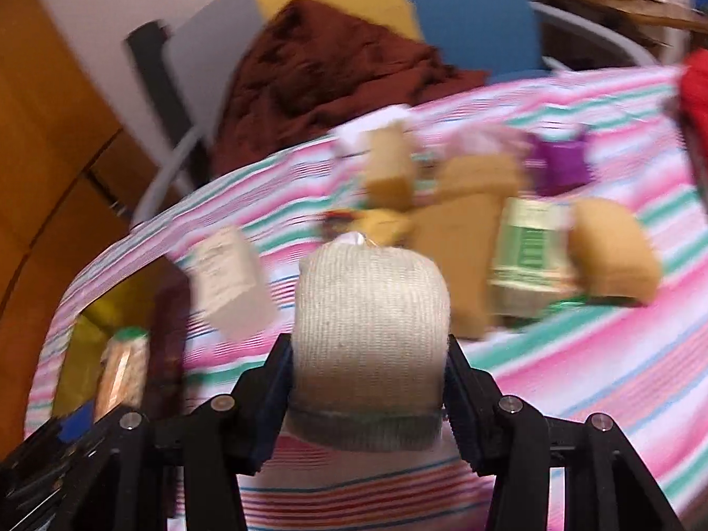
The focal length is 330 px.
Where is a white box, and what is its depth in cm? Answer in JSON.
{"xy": [227, 282], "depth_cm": 24.2}
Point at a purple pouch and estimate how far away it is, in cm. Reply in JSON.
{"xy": [559, 164], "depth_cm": 22.7}
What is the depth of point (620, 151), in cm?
24.7
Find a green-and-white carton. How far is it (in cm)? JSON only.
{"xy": [525, 251], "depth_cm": 17.3}
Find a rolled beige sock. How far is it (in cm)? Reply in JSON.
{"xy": [369, 340], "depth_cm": 9.8}
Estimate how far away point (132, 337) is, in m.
0.171
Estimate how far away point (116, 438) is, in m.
0.052
